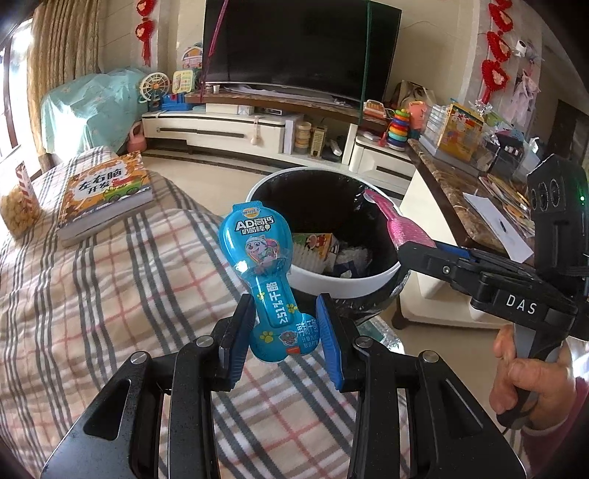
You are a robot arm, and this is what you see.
[request] I want to know how far the spot at (162, 354) is from the blue cheese-stick wrapper @ (258, 258). A rough figure will do.
[reply] 12cm
[request] Tell me if the TV cabinet @ (261, 128) is nearer to the camera than 260cm. Return a boolean.
[reply] true
[request] Say the depth of the blue cheese-stick wrapper @ (258, 258). A rough figure will do.
[reply] 12cm
[request] Please determine how far apart the pink wrapper @ (398, 225) and the spot at (422, 271) are. A rough figure will do.
[reply] 5cm
[request] Which of the pink wrapper @ (398, 225) and the marble counter @ (460, 192) is the camera farther from?
[reply] the marble counter
[request] How far away does the spot at (422, 271) sit from the point where this was shot? A rough figure will do.
[reply] 13cm
[request] nearer the camera? the spot at (329, 231) or the white trash bin @ (342, 286)
[reply] the white trash bin @ (342, 286)
